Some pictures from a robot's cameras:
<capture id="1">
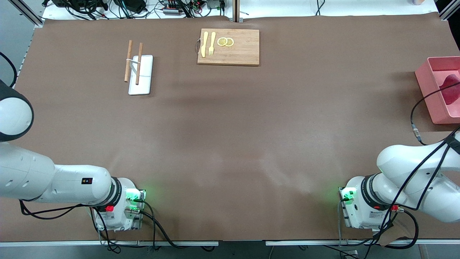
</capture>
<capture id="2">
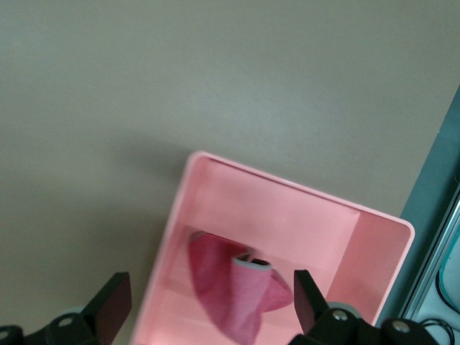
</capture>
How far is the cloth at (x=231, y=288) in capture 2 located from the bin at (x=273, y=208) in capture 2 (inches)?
Approximately 4.7 inches.

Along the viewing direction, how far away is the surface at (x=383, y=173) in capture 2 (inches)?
About 14.6 inches from the camera.

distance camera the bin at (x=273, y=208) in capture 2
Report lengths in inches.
Maybe 14.7 inches.

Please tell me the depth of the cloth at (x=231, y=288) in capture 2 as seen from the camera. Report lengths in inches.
Roughly 12.2 inches from the viewpoint.

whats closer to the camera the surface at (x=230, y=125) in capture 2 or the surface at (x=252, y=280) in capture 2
The nearer one is the surface at (x=252, y=280) in capture 2.

